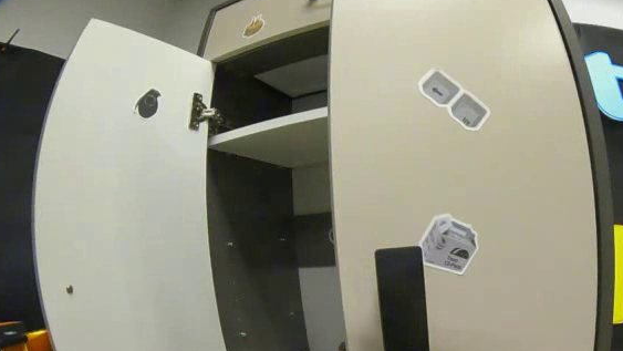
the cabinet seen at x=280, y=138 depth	521 millimetres
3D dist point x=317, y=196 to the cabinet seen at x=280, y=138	251 millimetres
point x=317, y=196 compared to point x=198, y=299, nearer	point x=198, y=299
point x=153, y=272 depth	380 millimetres
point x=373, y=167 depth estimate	310 millimetres
